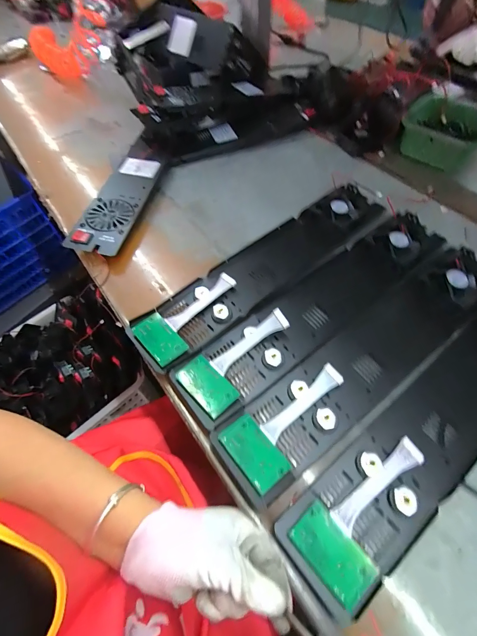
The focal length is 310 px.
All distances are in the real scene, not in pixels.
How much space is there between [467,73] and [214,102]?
0.714 meters

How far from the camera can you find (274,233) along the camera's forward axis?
0.543 metres

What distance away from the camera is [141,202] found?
0.592 metres

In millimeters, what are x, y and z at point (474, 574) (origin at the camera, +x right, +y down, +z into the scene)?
(229, 249, 300)

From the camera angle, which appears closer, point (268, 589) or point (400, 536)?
point (268, 589)

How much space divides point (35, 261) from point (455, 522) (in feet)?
4.845

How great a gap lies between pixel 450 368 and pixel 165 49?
951 mm

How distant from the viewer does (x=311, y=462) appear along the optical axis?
1.149 feet

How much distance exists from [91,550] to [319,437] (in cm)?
24.6

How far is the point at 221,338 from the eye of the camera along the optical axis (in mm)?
431

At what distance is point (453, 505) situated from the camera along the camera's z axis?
0.332 m

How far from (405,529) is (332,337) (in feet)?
0.739

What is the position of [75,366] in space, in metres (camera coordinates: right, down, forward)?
(-0.406, 0.121, 0.771)

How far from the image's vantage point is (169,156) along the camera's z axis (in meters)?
0.692

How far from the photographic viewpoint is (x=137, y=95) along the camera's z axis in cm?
80.4

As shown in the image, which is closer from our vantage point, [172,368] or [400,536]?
[400,536]

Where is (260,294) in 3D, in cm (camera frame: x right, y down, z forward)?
(3.3, -3.5, 47.0)

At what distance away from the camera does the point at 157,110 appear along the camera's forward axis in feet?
2.239

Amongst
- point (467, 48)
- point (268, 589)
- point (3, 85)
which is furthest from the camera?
point (3, 85)

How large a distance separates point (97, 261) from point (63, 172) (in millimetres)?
1243

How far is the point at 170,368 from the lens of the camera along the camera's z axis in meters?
0.405

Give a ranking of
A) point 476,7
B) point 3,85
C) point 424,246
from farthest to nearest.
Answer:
point 3,85, point 476,7, point 424,246

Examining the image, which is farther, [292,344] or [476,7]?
[476,7]
